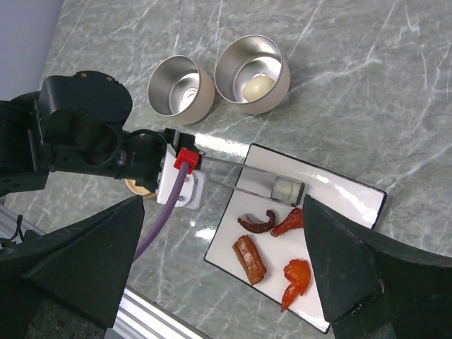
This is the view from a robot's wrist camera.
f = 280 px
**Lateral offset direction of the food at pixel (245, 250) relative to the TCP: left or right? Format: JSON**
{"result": "right"}

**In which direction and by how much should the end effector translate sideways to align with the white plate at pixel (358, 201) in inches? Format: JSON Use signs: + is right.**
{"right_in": 7.2}

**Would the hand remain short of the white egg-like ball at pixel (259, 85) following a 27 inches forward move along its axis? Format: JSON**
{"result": false}

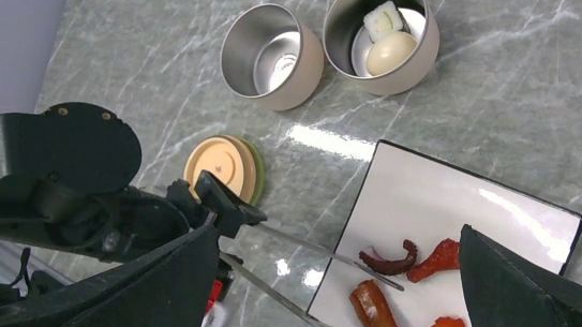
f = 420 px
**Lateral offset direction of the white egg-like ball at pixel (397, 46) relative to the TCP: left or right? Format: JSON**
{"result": "right"}

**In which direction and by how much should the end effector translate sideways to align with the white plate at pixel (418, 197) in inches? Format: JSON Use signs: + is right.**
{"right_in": 2.9}

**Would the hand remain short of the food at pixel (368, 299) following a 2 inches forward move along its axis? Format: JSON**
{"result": true}

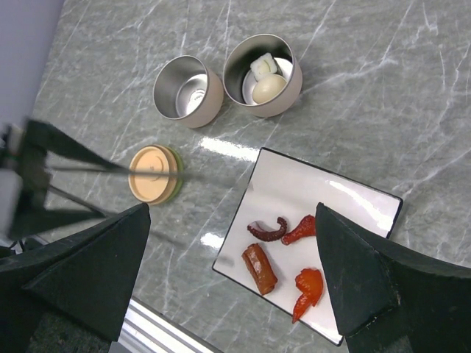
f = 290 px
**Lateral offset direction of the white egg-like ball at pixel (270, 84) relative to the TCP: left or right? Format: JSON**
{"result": "right"}

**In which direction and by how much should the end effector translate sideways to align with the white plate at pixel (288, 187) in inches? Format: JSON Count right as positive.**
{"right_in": 3.0}

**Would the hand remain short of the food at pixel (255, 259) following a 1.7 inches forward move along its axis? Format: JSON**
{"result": true}

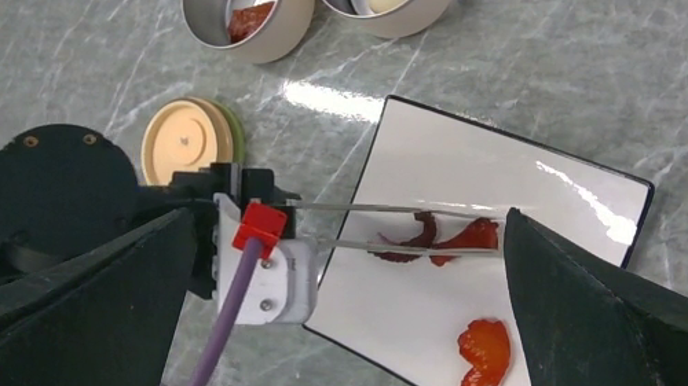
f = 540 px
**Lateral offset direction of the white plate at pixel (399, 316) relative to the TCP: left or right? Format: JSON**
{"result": "right"}

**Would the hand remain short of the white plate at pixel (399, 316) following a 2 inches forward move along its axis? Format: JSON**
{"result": true}

